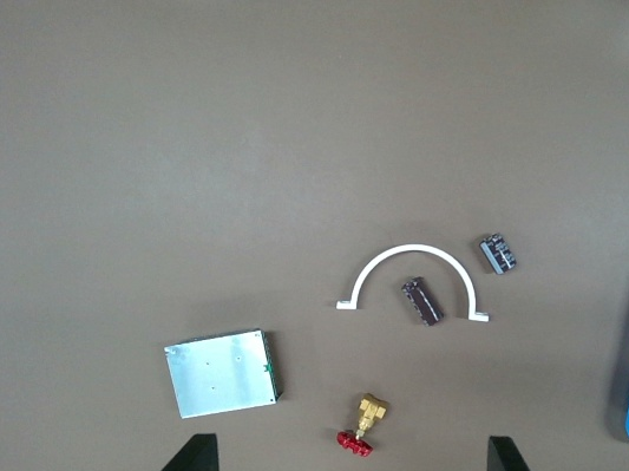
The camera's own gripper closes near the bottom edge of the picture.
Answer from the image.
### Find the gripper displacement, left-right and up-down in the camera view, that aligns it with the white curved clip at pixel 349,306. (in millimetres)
31 millimeters left and 1 millimeter up

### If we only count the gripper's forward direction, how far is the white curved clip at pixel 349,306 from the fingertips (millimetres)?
432 millimeters

